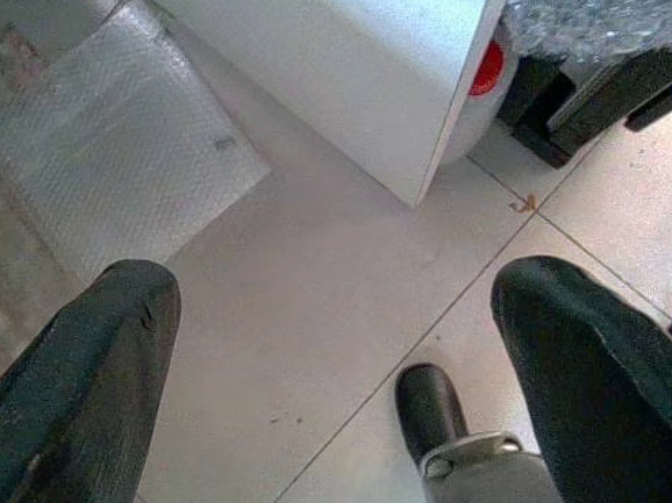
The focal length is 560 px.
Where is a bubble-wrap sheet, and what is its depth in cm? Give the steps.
Position in the image: (119, 148)
Opposite edges: (33, 216), (206, 86)
Apparent size = sqrt((206 - 33)**2 + (216 - 86)**2) = 216 px
Actual size ~ 28.4 cm
Distance = focal length * actual size / apparent size = 560 * 28.4 / 216 = 73.6 cm
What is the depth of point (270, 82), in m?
0.614
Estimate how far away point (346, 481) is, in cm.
63.7
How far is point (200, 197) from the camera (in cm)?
69.0
